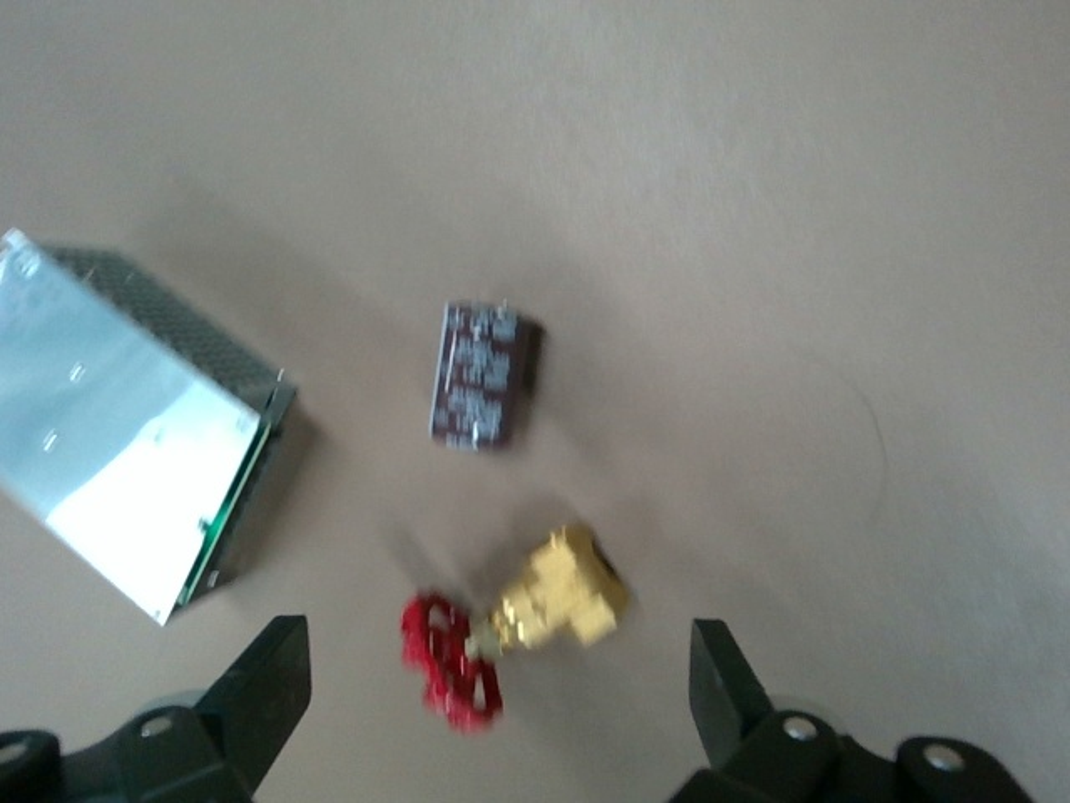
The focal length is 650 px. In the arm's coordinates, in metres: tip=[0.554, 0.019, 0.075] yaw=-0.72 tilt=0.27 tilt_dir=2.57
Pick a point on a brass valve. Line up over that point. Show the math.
Brass valve: at (560, 594)
Going straight down, the gripper lands at: (553, 572)
Gap right in the picture ≈ 0.002 m
Gap up in the picture ≈ -0.007 m
Picture right, in the arm's axes = (cos(yaw), sin(yaw)) = (cos(-0.72), sin(-0.72)) = (0.752, -0.659)
Picture up, in the arm's axes = (-sin(yaw), cos(yaw)) = (0.659, 0.752)
Move = gap right × picture right + gap up × picture up = 0.002 × (0.752, -0.659) + (-0.007) × (0.659, 0.752) = (-0.003, -0.007) m
Goal = tip + move = (0.554, 0.019) + (-0.003, -0.007) = (0.551, 0.012) m
Length of the move = √((-0.003)² + (-0.007)²) = 0.008 m
Lined up before the move (within 0.02 m)? 0.008 < 0.02, so yes
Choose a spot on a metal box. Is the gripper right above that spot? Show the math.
Metal box: at (126, 460)
Going straight down, the gripper lands at: (553, 572)
Gap right in the picture ≈ -0.163 m
Gap up in the picture ≈ 0.034 m
Picture right, in the arm's axes = (cos(yaw), sin(yaw)) = (cos(-0.72), sin(-0.72)) = (0.752, -0.659)
Picture up, in the arm's axes = (-sin(yaw), cos(yaw)) = (0.659, 0.752)
Move = gap right × picture right + gap up × picture up = -0.163 × (0.752, -0.659) + 0.034 × (0.659, 0.752) = (-0.100, 0.133) m
Goal = tip + move = (0.554, 0.019) + (-0.100, 0.133) = (0.454, 0.152) m
Length of the move = √((-0.100)² + 0.133²) = 0.166 m
Lined up (within 0.02 m)? 0.166 ≥ 0.02, so no
